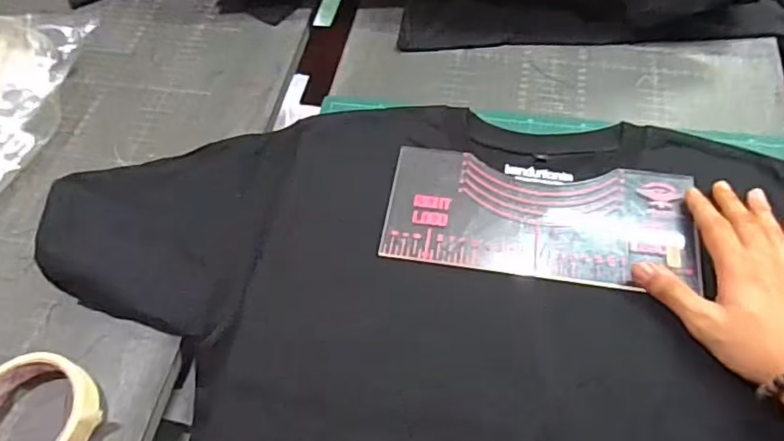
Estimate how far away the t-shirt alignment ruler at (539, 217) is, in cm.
48.6
